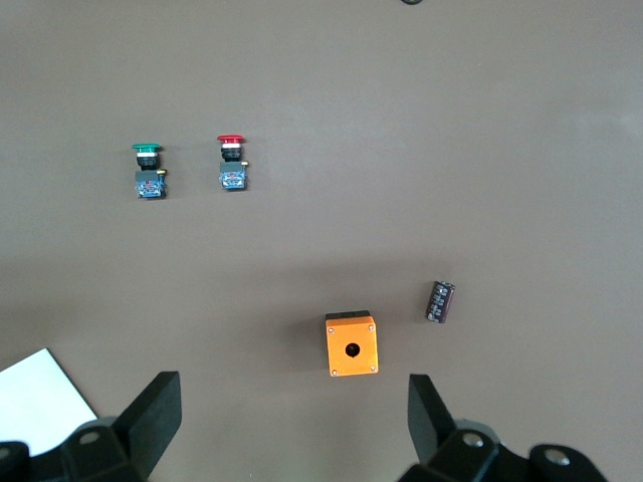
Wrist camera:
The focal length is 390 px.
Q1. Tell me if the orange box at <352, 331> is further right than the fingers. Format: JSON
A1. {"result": true}

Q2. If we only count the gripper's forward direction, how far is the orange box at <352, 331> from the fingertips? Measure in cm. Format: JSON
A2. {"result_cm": 39.5}

